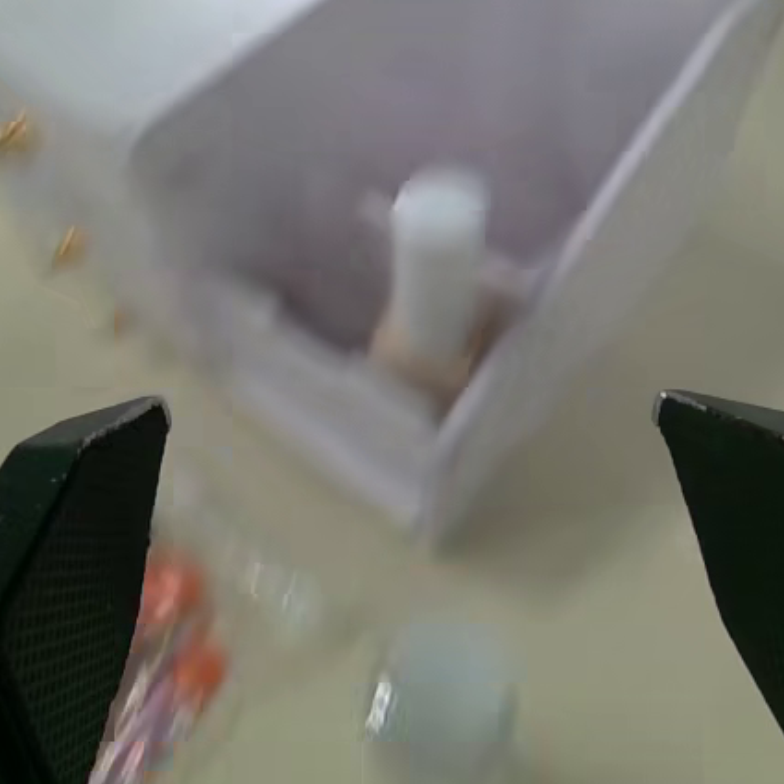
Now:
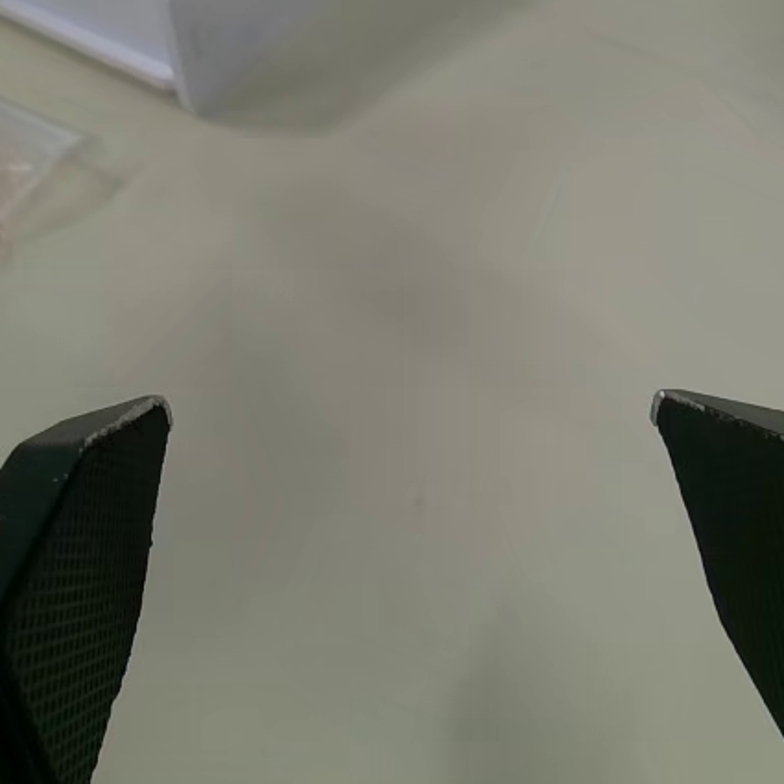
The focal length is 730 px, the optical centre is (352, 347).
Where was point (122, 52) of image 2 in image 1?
[366, 482]
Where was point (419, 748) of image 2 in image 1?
out of view
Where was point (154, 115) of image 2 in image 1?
[392, 552]
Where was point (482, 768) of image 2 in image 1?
out of view
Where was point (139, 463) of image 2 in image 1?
on the gripper
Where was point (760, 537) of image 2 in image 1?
on the gripper
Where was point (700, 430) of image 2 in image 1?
on the gripper
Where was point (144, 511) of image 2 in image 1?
on the gripper
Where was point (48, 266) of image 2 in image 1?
[288, 756]
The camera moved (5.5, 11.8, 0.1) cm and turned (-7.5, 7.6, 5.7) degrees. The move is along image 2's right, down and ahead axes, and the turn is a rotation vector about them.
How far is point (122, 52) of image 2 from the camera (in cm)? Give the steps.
Match in image 1: (366, 482)
Lens distortion: small
With the camera's turn undone = (366, 482) rotated by (7.5, -7.6, -5.7) degrees = (278, 388)
Disparity in y = 388 − 52 = 336 px
Pixels from centre = 388 − 347 = 41 px
Depth = (focal length × move down − pixels from centre × move ahead) / disparity = (730 × 11.8 − 41 × 0.1) / 336 = (8614 − 4.1) / 336 = 8609.9 / 336 = 25.6 cm
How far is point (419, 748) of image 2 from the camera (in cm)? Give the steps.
Match in image 1: out of view, so can't triangulate
Depth by eye ≈ 13.2 cm
